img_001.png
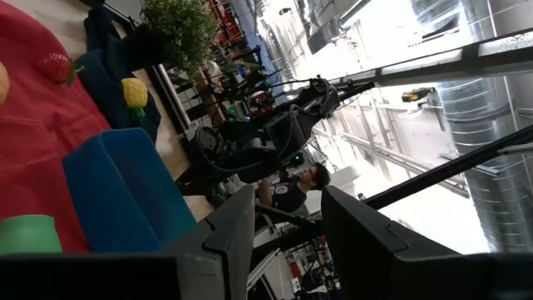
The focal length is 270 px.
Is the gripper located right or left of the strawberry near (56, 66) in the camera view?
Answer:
right
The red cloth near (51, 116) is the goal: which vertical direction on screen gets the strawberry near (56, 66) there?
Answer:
down
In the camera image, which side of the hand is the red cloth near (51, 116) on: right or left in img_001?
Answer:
left
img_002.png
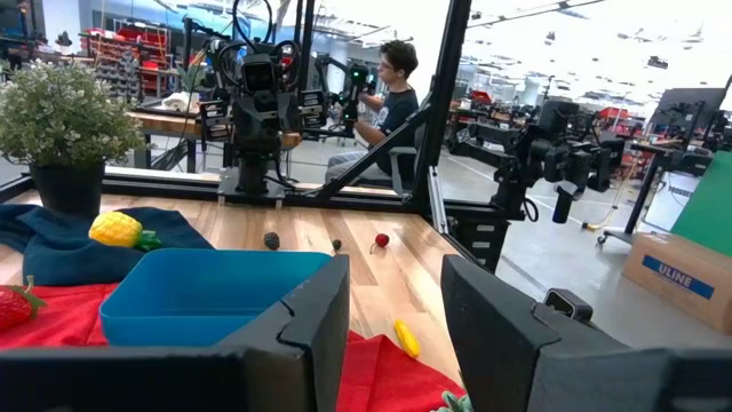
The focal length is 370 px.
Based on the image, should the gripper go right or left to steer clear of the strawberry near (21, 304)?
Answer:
right
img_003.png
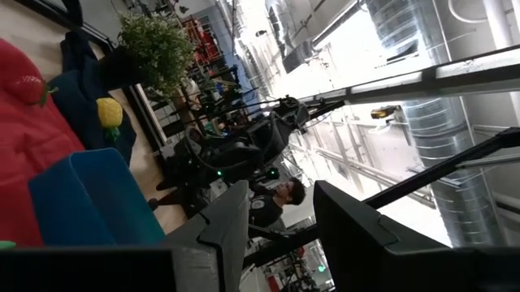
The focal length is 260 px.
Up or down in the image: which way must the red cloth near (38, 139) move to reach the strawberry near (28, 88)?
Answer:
up
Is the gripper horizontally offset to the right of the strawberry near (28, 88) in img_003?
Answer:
yes
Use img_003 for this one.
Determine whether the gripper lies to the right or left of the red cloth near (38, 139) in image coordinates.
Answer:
right
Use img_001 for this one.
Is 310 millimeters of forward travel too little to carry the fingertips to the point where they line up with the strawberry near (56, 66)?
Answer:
no
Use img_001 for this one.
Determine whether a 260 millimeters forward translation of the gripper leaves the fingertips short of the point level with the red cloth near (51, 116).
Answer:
no
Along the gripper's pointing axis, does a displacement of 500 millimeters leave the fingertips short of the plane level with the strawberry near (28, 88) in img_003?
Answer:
no
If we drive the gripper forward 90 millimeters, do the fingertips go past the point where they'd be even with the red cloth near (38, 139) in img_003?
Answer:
no
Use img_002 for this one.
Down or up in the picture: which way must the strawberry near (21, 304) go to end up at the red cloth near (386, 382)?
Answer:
down
